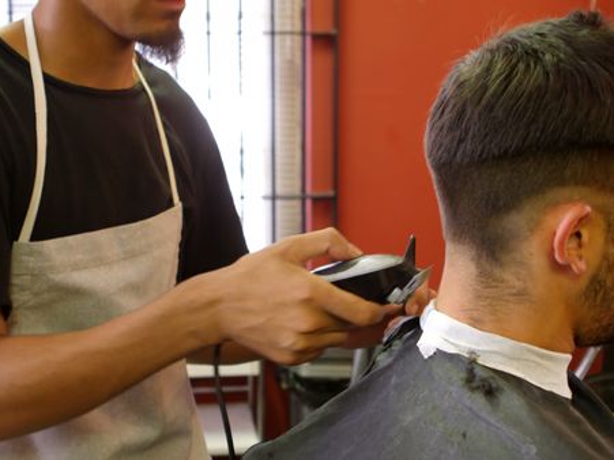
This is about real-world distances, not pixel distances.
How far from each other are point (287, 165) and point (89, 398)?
2.41 metres

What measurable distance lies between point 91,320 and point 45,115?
0.98ft

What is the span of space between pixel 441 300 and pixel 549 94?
335 millimetres

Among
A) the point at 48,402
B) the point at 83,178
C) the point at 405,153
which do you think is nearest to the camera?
the point at 48,402

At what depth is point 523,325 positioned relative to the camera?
1176mm

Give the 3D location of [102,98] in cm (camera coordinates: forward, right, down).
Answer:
(132, -31, -20)

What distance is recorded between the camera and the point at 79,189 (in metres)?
1.25

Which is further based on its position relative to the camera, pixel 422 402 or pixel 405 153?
pixel 405 153

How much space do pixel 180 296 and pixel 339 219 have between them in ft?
7.99

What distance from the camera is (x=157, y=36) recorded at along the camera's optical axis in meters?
1.22

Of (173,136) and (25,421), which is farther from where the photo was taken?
(173,136)

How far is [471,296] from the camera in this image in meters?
1.21

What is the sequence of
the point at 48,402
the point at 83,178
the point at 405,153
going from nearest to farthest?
1. the point at 48,402
2. the point at 83,178
3. the point at 405,153

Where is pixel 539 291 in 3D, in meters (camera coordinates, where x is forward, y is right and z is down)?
(1.16, 0.31, 0.08)

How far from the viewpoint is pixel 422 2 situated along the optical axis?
3.33m

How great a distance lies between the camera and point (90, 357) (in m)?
1.05

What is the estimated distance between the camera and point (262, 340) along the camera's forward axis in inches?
39.7

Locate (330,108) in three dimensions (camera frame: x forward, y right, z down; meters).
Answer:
(3.37, 0.09, -0.47)

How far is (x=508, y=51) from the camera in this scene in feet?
3.75

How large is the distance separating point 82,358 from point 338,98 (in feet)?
8.00

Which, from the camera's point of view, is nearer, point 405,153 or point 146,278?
point 146,278

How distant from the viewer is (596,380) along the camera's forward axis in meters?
3.00

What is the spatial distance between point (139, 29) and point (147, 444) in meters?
0.61
